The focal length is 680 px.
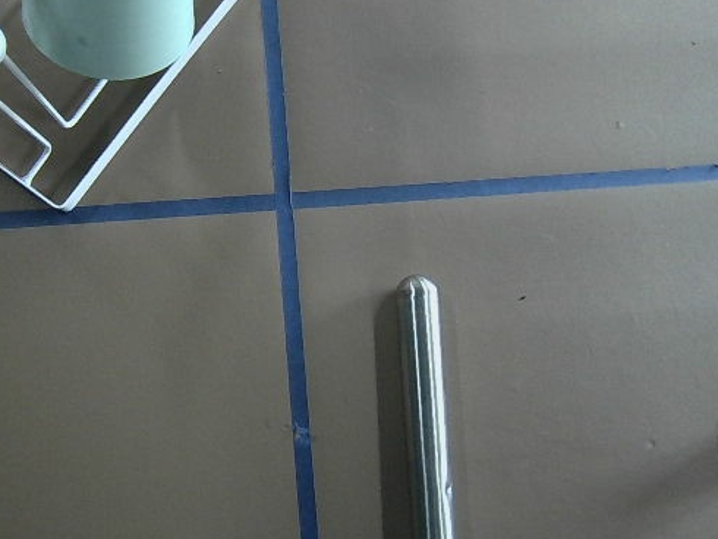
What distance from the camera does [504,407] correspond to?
40.2 cm

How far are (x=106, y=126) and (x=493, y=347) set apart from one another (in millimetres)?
256

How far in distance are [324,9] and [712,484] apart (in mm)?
362

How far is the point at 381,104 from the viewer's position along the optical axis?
15.84 inches

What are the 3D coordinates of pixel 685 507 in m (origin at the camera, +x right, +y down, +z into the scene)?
(0.191, 0.140, 0.413)

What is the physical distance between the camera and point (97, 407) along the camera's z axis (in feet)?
1.218

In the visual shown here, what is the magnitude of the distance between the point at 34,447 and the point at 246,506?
12.2 cm

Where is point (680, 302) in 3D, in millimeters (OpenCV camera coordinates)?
(191, 20, 419)

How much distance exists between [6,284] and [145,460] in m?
0.125

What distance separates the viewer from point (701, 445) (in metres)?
0.416

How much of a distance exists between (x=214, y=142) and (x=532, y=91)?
19.1 centimetres

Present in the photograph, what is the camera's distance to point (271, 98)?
39.4 centimetres

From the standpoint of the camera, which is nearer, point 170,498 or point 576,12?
point 170,498

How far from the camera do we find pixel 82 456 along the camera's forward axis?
0.369 metres

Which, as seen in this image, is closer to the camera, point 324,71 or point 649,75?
point 324,71

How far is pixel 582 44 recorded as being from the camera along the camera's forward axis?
42.0cm

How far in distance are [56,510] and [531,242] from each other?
1.014 ft

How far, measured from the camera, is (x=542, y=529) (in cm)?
40.1

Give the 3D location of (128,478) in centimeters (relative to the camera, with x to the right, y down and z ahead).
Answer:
(-12.8, 11.6, 37.1)

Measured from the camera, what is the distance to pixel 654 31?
42.7cm
